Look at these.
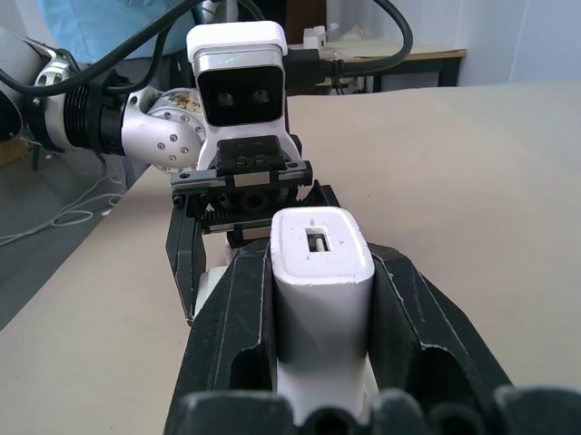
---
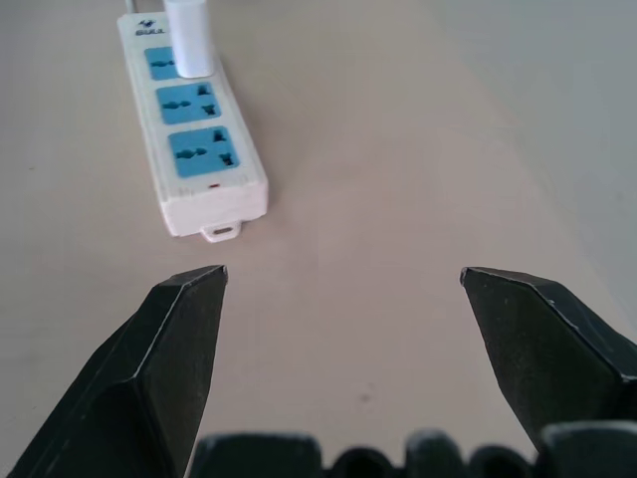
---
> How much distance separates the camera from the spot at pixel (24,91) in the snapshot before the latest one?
22.0 cm.
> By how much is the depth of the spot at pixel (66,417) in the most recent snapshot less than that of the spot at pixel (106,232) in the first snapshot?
21.1 cm.
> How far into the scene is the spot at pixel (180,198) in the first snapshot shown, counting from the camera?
18.0 cm.
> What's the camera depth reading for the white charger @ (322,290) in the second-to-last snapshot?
7.3 cm.
